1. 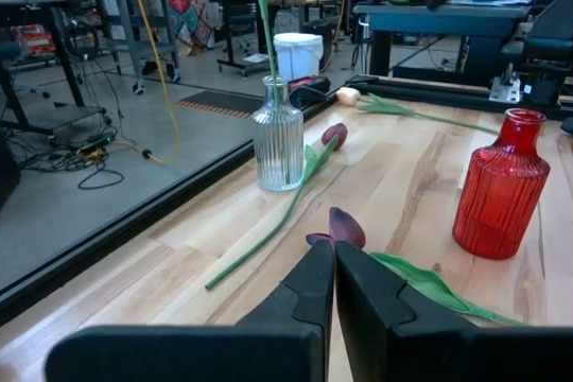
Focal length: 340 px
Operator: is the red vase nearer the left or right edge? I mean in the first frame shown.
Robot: right
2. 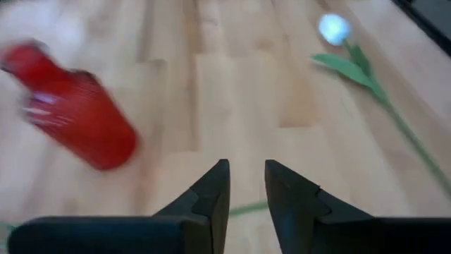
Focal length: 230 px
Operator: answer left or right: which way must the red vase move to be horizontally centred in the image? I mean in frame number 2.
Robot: right
